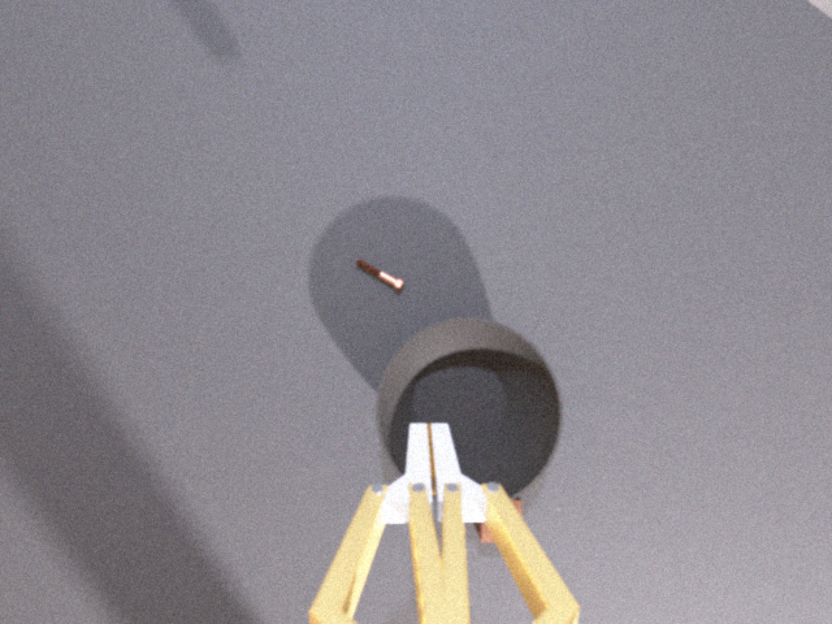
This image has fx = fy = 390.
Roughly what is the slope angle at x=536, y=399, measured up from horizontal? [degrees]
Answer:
about 65°
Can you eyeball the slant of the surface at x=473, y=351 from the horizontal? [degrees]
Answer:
about 53°
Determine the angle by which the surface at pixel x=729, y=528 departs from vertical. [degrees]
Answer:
about 90°
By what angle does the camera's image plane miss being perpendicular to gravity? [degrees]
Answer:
about 7°
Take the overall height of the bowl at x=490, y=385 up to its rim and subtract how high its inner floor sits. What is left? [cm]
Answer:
about 5.3 centimetres
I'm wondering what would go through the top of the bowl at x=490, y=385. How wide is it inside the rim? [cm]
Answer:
about 12.6 centimetres
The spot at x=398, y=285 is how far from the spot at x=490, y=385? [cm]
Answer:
about 11.4 centimetres
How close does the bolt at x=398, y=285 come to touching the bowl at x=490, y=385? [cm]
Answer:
about 5.3 centimetres
